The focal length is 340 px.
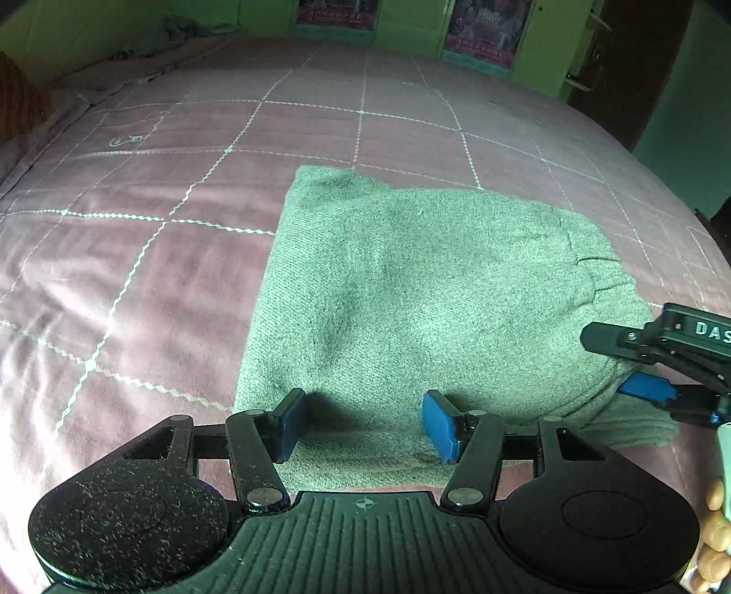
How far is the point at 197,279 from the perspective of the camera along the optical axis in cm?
20.0

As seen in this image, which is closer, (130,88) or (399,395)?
(399,395)

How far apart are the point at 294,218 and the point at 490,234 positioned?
12.9 cm

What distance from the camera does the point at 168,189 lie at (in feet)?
0.85

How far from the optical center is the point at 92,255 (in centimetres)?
19.7

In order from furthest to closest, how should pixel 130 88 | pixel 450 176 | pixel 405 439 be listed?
pixel 130 88
pixel 450 176
pixel 405 439

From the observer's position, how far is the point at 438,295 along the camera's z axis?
0.595ft

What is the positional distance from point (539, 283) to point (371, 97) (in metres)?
0.48

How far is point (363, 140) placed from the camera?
0.37 m

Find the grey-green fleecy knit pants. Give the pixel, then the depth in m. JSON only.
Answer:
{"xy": [412, 293], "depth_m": 0.181}

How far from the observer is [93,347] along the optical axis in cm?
15.2

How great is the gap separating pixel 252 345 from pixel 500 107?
0.77m

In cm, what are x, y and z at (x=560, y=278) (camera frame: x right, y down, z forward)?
(12.2, -2.4, 19.3)

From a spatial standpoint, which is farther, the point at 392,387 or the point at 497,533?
the point at 392,387

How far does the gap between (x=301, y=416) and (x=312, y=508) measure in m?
0.07

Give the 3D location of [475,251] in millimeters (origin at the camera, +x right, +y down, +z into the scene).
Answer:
(66, -40, 203)

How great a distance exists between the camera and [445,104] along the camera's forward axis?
0.54m

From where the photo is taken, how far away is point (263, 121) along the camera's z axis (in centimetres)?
37.4

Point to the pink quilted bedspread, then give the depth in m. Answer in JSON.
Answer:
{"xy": [138, 255], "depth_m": 0.205}
